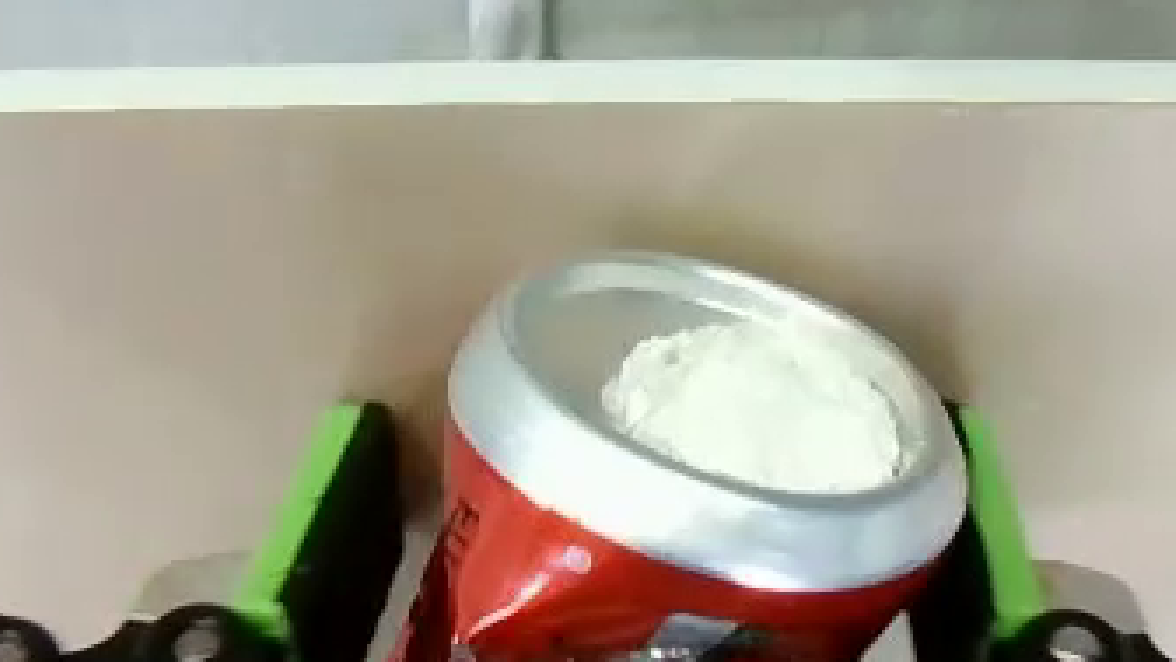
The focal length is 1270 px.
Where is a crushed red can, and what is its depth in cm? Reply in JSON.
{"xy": [621, 614], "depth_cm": 10.9}
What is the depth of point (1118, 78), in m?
0.136
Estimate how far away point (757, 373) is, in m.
0.121
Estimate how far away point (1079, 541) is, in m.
0.155
